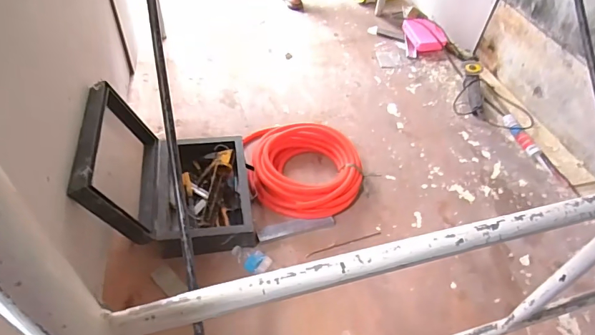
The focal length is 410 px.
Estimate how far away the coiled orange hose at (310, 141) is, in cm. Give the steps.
Edges: (248, 172), (362, 172)
Real span ≈ 40.2 cm
Span in pixels = 362 − 248 = 114 px
Distance = focal length × real span / span in pixels = 410 × 40.2 / 114 = 144.6 cm
